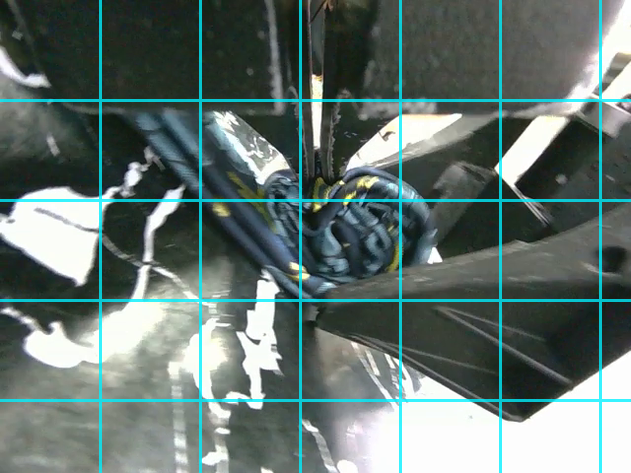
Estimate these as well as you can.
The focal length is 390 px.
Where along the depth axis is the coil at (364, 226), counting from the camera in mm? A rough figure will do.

136 millimeters

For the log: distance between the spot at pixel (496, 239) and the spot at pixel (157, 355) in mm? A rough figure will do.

149 millimeters

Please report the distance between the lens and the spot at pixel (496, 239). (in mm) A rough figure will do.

166 millimeters

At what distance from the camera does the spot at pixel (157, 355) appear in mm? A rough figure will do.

60 millimeters

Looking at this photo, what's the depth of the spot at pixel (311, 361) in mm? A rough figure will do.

106 millimeters

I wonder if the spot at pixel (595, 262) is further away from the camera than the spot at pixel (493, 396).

No

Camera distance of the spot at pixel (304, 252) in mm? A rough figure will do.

133 millimeters

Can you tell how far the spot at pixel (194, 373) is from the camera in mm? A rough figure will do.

65 millimeters

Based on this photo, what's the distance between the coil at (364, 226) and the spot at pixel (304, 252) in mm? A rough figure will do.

23 millimeters

